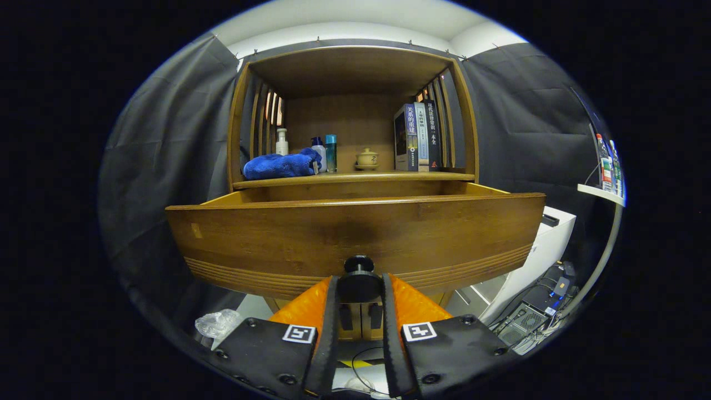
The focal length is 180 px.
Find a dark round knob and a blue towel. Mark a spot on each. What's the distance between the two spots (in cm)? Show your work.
Dark round knob: pixel (359, 260), depth ≈ 14.5 cm
Blue towel: pixel (273, 165), depth ≈ 37.0 cm
Offset across the image ≈ 25.2 cm
Depth offset = 37.0 − 14.5 = 22.5 cm
Straight-line distance = √(offset across the image² + depth offset²) = √(25.2² + 22.5²) = 33.8 cm
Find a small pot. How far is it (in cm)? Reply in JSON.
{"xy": [366, 159], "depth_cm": 60.5}
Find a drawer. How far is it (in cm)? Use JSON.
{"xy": [270, 238], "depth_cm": 15.4}
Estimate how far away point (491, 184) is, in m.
1.028
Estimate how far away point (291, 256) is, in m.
0.159
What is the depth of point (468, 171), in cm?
37.0
